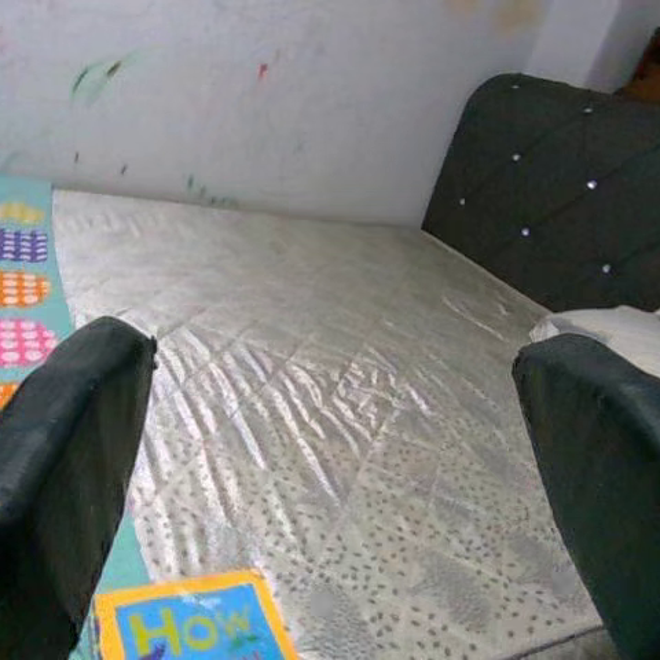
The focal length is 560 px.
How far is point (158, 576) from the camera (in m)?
0.515
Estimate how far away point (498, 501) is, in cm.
74.2
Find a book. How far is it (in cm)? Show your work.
Position in the image: (193, 627)
Endpoints: (95, 615), (279, 615)
Apparent size = 279 − 95 = 184 px
Physical size ≈ 16.1 cm
Depth = focal length × physical size / apparent size = 560 × 16.1 / 184 = 49.0 cm
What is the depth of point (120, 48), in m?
1.272
